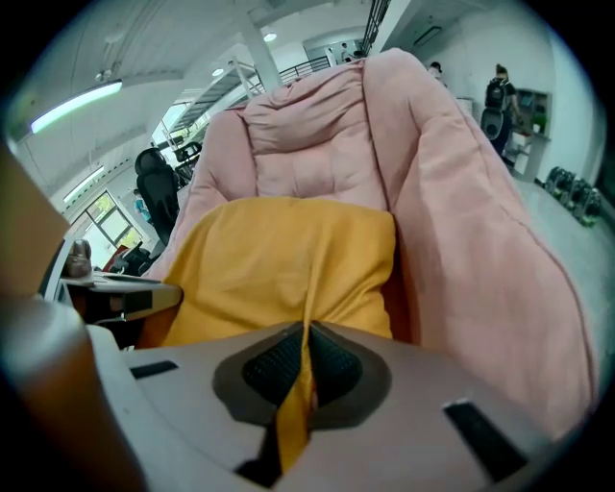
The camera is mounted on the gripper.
closer one (pixel (209, 174), pixel (375, 136))	pixel (375, 136)
est. distance pixel (209, 174) to pixel (237, 177)	86 mm
which farther pixel (209, 132) or pixel (365, 144)	pixel (209, 132)
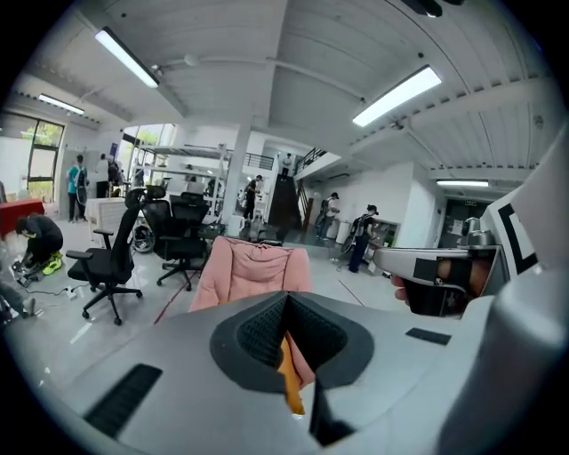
closer one (pixel (268, 116), the pink backrest located at (253, 270))	the pink backrest located at (253, 270)
est. distance pixel (383, 117) to the pink backrest located at (253, 270)	2938 mm
which farther pixel (240, 285) or pixel (376, 179)	pixel (376, 179)
